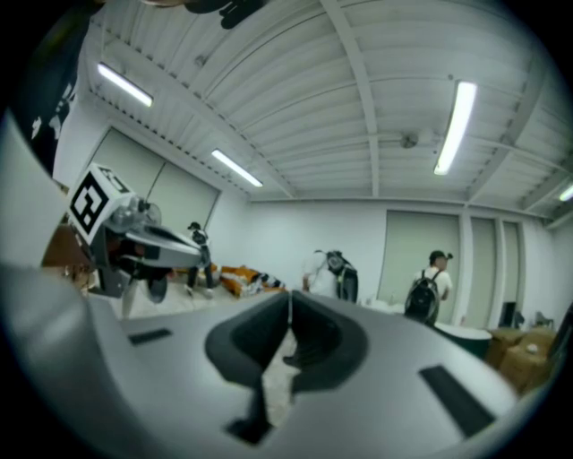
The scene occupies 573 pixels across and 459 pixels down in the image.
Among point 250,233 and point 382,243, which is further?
point 250,233

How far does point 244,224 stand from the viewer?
4.412m

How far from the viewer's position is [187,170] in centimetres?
300.4

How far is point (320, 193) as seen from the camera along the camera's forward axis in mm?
3066

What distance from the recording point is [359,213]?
263.2cm

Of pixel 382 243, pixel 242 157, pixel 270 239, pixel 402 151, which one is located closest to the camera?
pixel 402 151

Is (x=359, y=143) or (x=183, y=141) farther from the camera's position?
(x=183, y=141)

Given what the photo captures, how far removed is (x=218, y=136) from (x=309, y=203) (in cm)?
249.3

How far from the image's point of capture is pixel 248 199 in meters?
4.622

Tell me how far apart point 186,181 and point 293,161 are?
9.963 feet

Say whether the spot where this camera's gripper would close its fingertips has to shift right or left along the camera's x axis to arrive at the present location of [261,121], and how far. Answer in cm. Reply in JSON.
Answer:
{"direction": "left", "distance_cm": 39.3}

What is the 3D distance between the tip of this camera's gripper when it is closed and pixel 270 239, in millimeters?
3562

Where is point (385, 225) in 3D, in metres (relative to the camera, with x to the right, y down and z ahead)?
(1.849, 0.004, 2.287)

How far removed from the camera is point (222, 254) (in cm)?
398.9

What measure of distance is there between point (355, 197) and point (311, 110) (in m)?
1.876

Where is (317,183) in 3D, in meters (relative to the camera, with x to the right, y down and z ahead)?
(0.618, -0.939, 2.909)

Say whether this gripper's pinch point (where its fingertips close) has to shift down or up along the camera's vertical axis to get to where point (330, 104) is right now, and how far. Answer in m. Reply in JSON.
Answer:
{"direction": "up", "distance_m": 1.422}

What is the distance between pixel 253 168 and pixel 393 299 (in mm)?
3907

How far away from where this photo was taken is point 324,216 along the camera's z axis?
9.943 feet

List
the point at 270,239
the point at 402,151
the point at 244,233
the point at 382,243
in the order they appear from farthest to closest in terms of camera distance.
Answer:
the point at 244,233 > the point at 270,239 > the point at 382,243 > the point at 402,151

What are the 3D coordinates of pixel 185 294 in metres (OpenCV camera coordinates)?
(-1.984, 1.322, 2.026)

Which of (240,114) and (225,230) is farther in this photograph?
(225,230)

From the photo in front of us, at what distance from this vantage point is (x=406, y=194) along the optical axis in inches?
79.29

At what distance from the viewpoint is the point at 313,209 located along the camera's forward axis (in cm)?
323.9

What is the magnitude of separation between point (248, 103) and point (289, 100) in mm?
557

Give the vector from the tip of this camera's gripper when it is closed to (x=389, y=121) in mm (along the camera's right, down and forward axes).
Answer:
(1171, -1261, 1007)

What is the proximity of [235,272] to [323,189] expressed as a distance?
3216 mm
